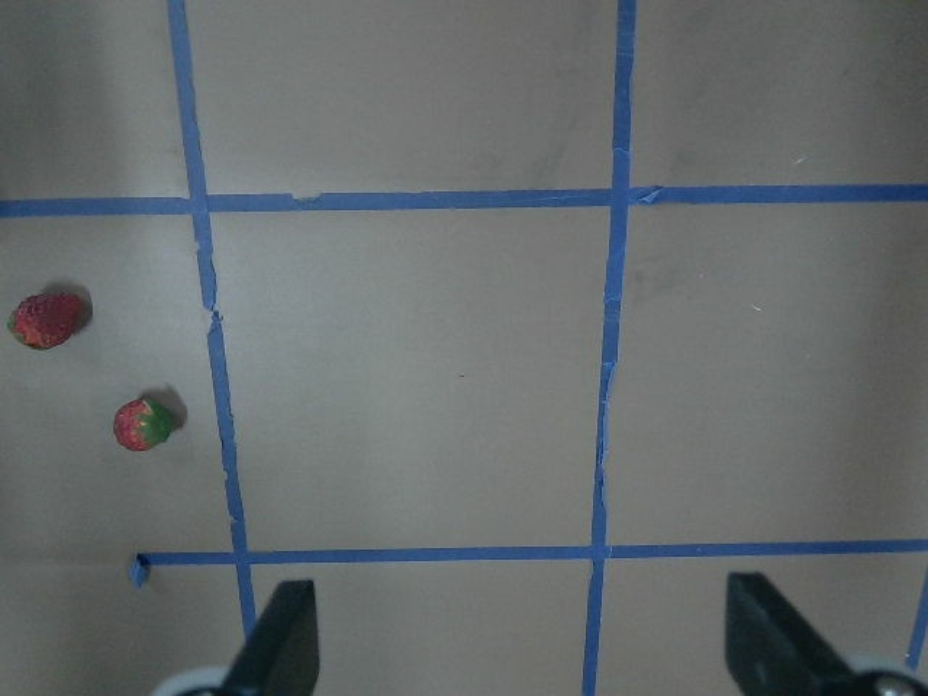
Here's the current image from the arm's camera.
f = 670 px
Query: In the image from the wrist camera, what shift lines the gripper up on the strawberry @ (44, 322)?
Options: left 254 mm / up 50 mm | right 254 mm / up 50 mm | left 254 mm / down 50 mm | right 254 mm / down 50 mm
Result: left 254 mm / up 50 mm
